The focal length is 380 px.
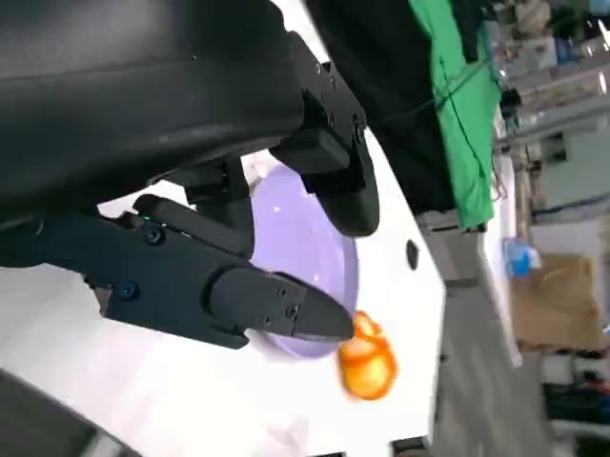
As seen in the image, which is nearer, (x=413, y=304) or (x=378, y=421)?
(x=378, y=421)

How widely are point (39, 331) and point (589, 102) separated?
4.821ft

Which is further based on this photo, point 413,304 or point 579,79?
point 579,79

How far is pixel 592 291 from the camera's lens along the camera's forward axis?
1.094m

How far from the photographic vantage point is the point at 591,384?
14.944ft

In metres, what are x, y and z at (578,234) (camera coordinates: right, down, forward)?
(3.700, 0.065, 5.130)

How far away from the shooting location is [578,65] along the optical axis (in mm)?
5257

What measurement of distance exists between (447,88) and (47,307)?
747mm

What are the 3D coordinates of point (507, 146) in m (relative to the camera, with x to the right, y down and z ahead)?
(0.724, -0.310, 1.369)

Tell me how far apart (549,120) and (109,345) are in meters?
1.420

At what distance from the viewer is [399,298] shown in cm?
62.4

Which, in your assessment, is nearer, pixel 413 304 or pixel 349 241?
pixel 349 241

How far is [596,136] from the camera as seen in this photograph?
1108 mm

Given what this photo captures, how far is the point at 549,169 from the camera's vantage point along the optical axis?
1.176 m

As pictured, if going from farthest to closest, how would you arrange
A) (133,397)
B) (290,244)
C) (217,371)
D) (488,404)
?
1. (488,404)
2. (290,244)
3. (217,371)
4. (133,397)

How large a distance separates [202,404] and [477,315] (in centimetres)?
326.1

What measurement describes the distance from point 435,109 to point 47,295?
73.2 cm

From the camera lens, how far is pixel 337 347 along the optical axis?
0.400m

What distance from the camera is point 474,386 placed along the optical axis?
2.749m

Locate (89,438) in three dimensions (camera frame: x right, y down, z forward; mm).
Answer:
(-464, 441, 779)

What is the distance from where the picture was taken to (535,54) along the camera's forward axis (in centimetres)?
561.3

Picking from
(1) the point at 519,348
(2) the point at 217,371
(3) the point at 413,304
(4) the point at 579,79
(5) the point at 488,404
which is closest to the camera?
(2) the point at 217,371

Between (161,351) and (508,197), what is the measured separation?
4.653 ft
